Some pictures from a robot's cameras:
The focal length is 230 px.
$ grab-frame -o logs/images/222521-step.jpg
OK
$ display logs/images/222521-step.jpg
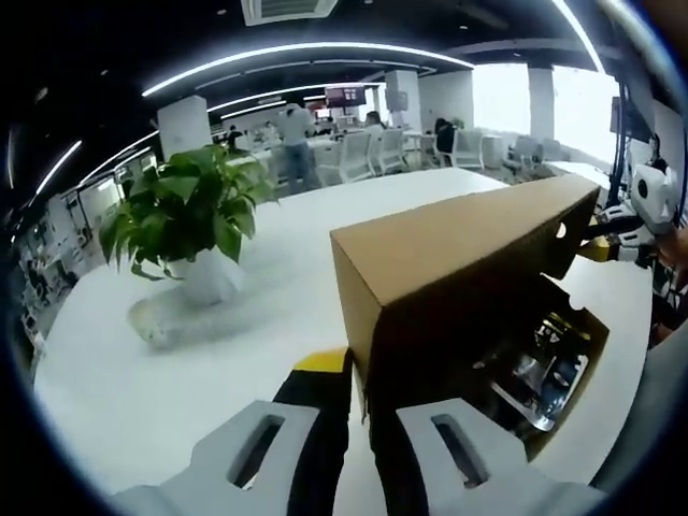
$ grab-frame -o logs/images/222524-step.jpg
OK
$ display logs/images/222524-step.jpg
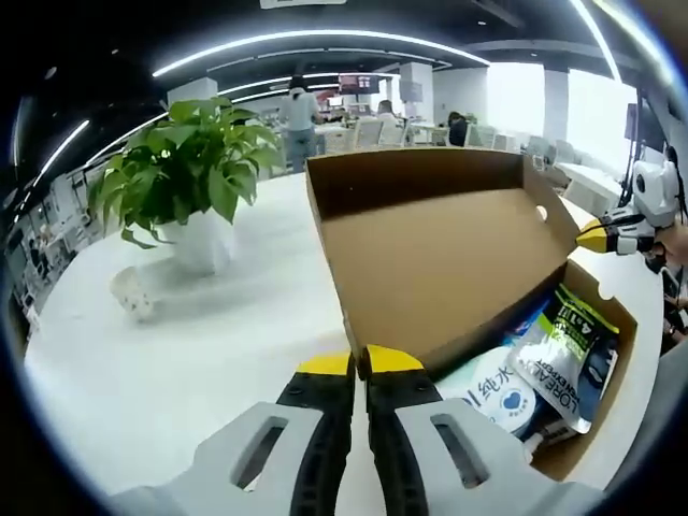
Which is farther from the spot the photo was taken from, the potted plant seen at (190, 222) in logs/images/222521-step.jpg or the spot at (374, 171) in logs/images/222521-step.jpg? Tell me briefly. The farther one is the spot at (374, 171) in logs/images/222521-step.jpg.
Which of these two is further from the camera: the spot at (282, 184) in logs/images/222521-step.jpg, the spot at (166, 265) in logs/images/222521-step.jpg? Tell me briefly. My answer is the spot at (282, 184) in logs/images/222521-step.jpg.
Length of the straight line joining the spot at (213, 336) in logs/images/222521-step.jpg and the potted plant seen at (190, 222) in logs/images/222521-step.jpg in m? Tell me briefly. Close to 0.20 m.
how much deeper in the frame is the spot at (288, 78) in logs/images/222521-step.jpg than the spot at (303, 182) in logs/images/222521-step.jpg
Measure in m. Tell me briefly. Close to 1.81 m.
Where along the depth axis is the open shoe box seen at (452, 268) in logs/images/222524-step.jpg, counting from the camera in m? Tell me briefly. About 0.19 m.
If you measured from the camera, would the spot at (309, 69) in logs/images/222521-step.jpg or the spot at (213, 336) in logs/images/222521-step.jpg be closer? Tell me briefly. The spot at (213, 336) in logs/images/222521-step.jpg is closer to the camera.
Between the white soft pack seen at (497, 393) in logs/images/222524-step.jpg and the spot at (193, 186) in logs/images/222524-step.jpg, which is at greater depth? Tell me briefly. The spot at (193, 186) in logs/images/222524-step.jpg, I'd say.
